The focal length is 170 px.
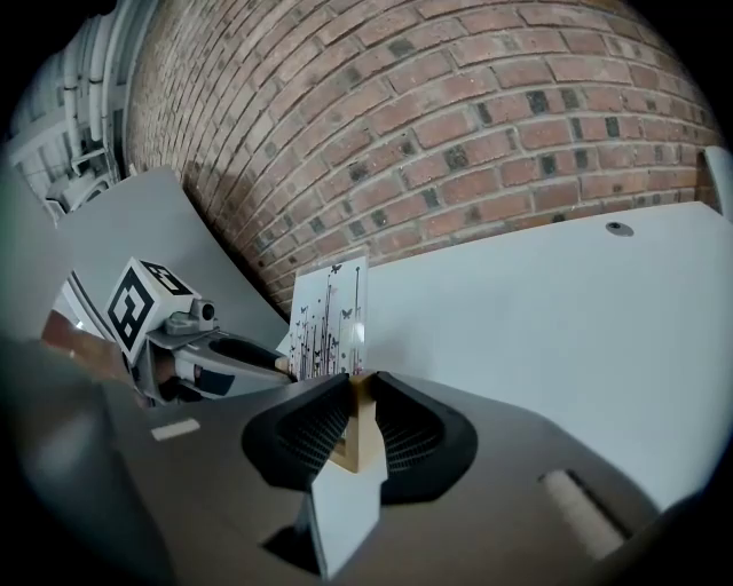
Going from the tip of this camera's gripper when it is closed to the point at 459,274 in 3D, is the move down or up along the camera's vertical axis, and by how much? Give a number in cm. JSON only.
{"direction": "up", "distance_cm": 8.2}

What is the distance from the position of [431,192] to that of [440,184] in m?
0.024

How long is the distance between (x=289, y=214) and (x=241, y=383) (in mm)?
467

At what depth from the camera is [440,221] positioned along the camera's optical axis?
0.341 meters

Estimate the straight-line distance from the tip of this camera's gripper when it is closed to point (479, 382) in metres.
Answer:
0.131

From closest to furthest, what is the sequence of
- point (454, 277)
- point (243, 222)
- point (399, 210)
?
1. point (454, 277)
2. point (399, 210)
3. point (243, 222)

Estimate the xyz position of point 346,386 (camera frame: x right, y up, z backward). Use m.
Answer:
(-0.013, -0.061, -0.102)

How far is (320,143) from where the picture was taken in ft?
0.990

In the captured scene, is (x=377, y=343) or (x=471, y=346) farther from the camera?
(x=377, y=343)

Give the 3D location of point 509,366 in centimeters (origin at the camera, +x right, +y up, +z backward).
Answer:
(14.3, -7.6, -13.7)

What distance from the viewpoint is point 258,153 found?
0.344 meters

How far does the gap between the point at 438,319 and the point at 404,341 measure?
56 millimetres

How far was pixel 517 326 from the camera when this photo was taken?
161mm

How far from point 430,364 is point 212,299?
0.707 metres

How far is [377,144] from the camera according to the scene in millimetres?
278

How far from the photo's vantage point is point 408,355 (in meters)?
0.213

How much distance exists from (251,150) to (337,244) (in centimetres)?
36.4

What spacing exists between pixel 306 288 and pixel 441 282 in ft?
0.769

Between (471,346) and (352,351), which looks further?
(471,346)

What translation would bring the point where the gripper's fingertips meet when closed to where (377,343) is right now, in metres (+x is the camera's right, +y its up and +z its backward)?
(0.023, -0.027, -0.148)

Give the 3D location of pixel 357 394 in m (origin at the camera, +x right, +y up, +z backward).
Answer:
(-0.005, -0.067, -0.102)

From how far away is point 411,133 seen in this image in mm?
246

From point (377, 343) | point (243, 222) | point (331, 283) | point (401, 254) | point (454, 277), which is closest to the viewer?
point (331, 283)

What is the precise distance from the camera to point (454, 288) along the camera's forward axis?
0.260 m

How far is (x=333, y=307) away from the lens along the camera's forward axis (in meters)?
0.130

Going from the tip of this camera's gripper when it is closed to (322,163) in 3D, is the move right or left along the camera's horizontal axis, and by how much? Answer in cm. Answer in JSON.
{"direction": "left", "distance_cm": 9.2}
